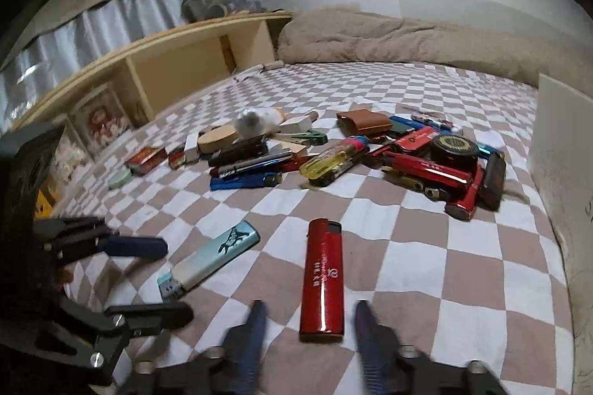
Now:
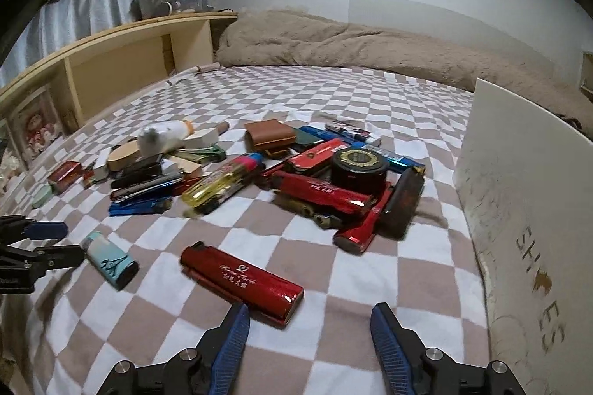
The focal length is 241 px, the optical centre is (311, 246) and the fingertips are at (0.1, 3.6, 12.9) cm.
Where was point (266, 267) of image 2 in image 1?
[394, 229]
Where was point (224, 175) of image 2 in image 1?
[338, 153]
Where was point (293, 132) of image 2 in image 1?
[388, 120]
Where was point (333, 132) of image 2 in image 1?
[420, 122]
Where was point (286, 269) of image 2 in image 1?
[410, 230]
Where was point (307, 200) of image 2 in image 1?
[418, 175]
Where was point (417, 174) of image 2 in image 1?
[500, 159]
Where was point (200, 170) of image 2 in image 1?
[305, 151]
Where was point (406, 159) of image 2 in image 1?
[488, 146]
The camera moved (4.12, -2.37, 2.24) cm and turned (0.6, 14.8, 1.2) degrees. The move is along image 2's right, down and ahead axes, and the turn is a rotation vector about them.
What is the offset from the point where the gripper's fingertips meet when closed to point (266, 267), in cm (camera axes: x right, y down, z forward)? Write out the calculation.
In image 1: (394, 229)
Lens distortion: too large to triangulate
Depth by eye ≈ 14.2 cm
Right of the camera = (x - centre x) · depth / focal length = (266 - 311) · 14.2 / 241 = -2.7 cm
Down from the camera = (y - centre y) · depth / focal length = (267 - 246) · 14.2 / 241 = 1.2 cm
From the fingertips = (right, down, depth) - fingertips = (-2.7, 1.2, 14.2) - (0.1, 3.6, 12.9) = (-2.8, -2.4, 1.3) cm
Between the fingers? no
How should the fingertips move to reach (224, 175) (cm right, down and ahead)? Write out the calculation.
In image 1: (338, 153)
Lens distortion: too large to triangulate
Depth by eye ≈ 18.5 cm
Right of the camera ≈ -7.2 cm
Down from the camera ≈ -5.8 cm
From the fingertips = (right, down, depth) - fingertips = (-7.2, -5.8, 18.5) - (0.1, 3.6, 12.9) = (-7.3, -9.4, 5.6) cm
Between the fingers? no
